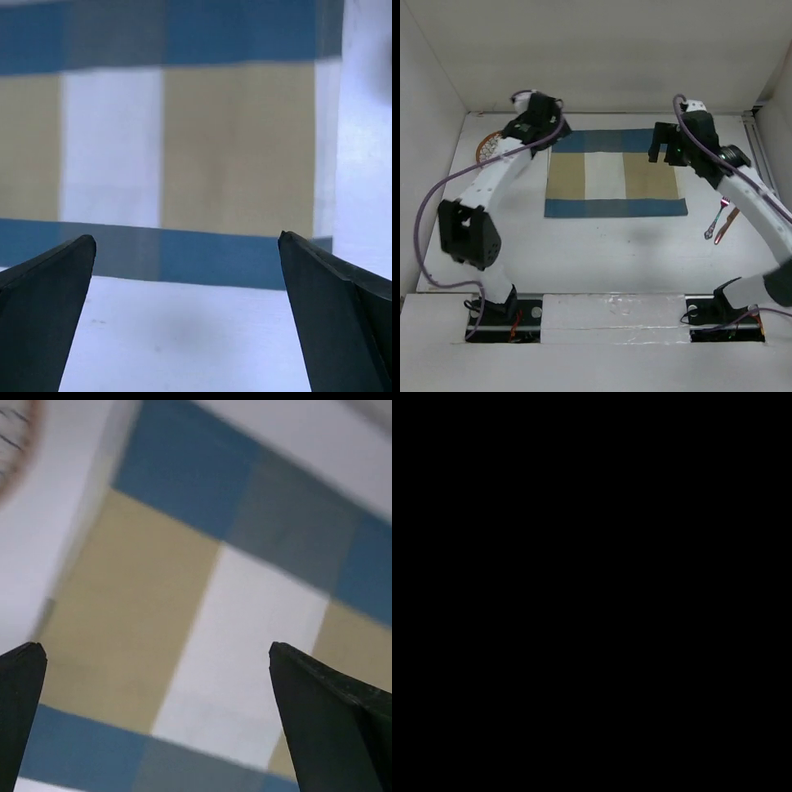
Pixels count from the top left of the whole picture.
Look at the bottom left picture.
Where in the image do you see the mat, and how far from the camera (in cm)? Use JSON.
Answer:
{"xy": [245, 594], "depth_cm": 38.3}

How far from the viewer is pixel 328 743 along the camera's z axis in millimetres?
97

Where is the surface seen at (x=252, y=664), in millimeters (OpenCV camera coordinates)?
(57, 71, 389)

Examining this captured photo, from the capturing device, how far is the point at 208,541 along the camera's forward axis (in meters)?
0.36

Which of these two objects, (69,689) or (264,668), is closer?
(69,689)

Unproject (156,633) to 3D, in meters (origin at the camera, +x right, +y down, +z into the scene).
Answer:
(-0.037, 0.035, 0.350)

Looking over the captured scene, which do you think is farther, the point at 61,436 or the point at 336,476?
the point at 336,476

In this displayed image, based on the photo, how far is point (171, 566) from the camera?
1.156 feet

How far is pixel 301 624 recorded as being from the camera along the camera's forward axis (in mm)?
410

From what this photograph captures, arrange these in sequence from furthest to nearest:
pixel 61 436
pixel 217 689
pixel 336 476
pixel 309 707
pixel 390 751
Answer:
pixel 336 476
pixel 217 689
pixel 61 436
pixel 309 707
pixel 390 751

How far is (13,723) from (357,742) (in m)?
0.10

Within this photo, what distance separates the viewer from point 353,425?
42.5cm

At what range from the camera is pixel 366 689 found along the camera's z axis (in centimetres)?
9.7

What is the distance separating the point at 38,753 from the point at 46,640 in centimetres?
10.0

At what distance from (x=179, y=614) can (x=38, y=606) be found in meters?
0.13

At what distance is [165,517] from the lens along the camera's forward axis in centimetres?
34.8

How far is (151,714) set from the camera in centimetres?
35.2

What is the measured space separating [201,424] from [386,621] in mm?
306
